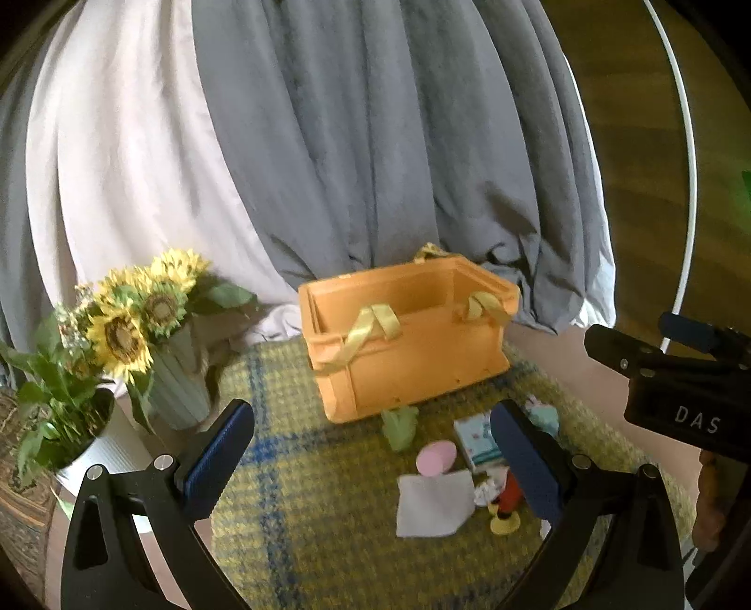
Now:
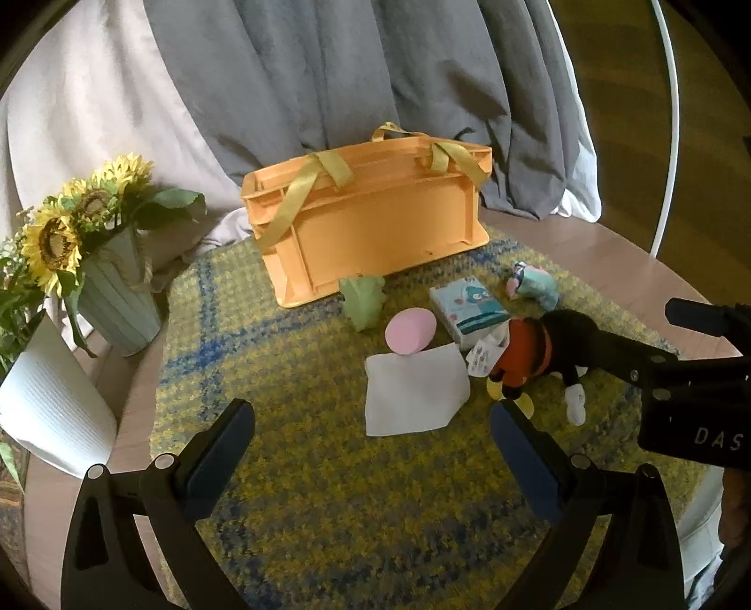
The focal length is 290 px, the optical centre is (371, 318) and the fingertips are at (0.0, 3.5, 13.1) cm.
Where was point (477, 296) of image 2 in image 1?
[490, 432]
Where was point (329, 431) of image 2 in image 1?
[368, 530]
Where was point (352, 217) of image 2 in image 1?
[395, 357]
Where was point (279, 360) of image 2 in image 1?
[328, 468]
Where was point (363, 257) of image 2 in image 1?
[401, 387]
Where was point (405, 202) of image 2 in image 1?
[441, 344]
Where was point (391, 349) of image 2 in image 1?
[419, 472]
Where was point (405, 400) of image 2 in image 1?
[427, 510]
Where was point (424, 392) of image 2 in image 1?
[441, 507]
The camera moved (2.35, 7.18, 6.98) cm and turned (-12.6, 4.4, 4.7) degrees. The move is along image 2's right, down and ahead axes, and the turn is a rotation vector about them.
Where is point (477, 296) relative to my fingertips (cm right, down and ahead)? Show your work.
In image 1: (490, 432)
Lens distortion: too large to triangulate
Depth by eye ~ 25.4 cm
Right of the camera ~ 9.7 cm
Down from the camera ~ -2.1 cm
Offset = (right, down, depth) - fingertips = (9.7, -2.1, 25.4) - (0.0, 3.5, 13.1) = (9.7, -5.6, 12.3) cm
Would closing now pinch that exact spot? no
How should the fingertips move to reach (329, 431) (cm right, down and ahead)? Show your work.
In image 1: (368, 530)
Lens distortion: too large to triangulate
Depth by eye ~ 20.1 cm
Right of the camera ~ -3.1 cm
Down from the camera ~ 8.4 cm
Offset = (right, down, depth) - fingertips = (-3.1, 8.4, 20.1) - (0.0, 3.5, 13.1) = (-3.1, 4.9, 7.0) cm
Would closing now pinch that exact spot? no
